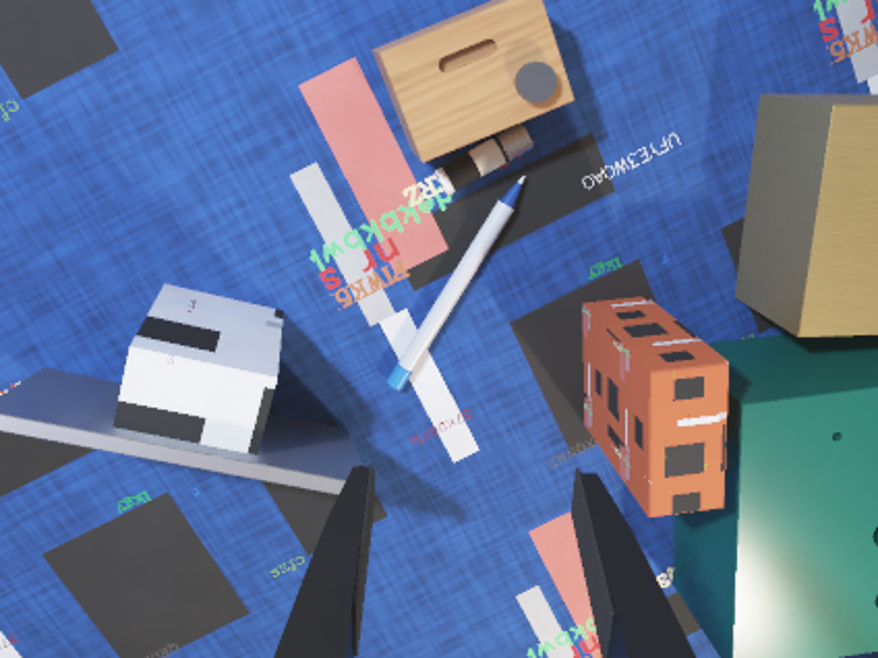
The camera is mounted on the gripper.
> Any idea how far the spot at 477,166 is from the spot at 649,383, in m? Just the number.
0.134
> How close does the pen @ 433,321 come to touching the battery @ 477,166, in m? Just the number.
0.011
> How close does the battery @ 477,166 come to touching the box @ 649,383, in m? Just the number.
0.092
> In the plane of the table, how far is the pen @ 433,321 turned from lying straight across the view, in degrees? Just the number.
59
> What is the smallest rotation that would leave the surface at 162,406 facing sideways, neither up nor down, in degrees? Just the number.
90
